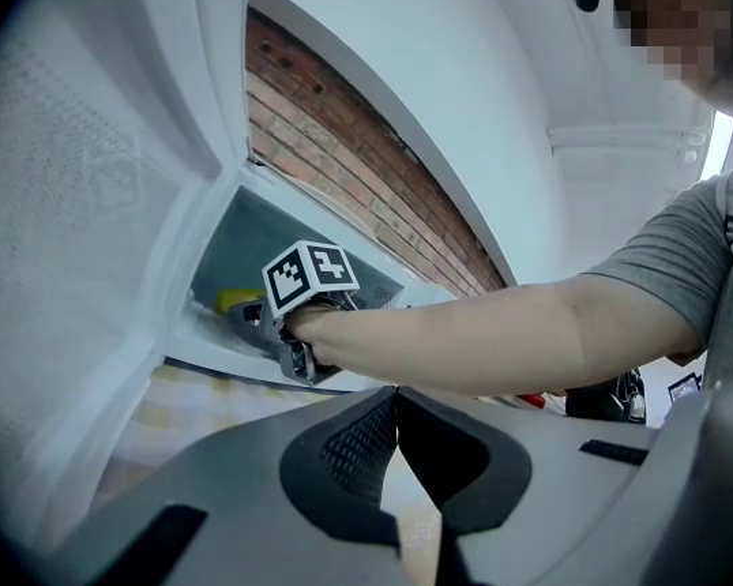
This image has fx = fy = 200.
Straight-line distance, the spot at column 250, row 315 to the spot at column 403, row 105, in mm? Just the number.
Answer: 591
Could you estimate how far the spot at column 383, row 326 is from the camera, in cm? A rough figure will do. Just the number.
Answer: 19
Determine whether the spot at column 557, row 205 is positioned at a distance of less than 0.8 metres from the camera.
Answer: No.
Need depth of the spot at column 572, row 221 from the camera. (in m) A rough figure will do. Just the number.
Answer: 1.83
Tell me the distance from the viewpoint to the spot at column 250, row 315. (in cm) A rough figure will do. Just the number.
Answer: 26
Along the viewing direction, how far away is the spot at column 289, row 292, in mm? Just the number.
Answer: 210
